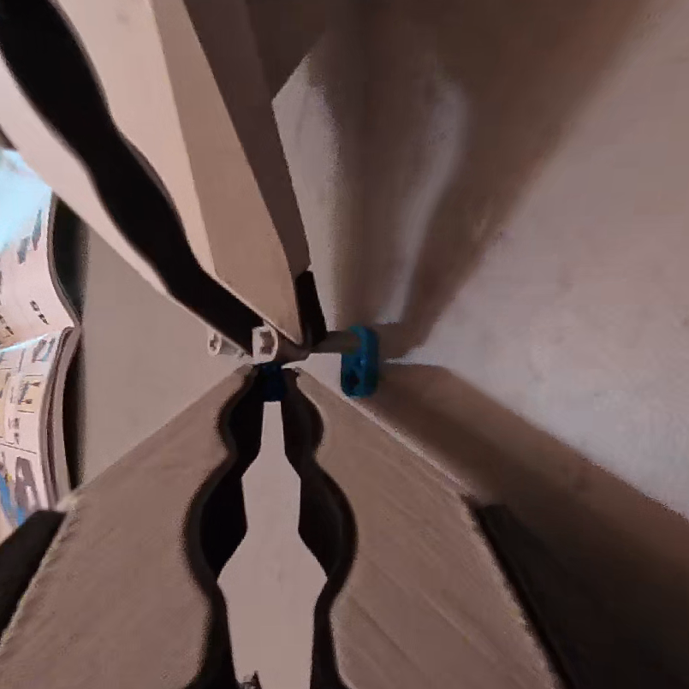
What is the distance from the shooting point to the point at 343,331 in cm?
14.6

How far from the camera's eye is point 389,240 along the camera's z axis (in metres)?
0.150

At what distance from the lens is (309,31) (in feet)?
0.447

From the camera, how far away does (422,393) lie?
138mm

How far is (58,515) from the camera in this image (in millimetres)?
87

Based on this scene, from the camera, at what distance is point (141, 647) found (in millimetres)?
69

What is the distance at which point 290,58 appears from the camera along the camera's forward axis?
132 mm
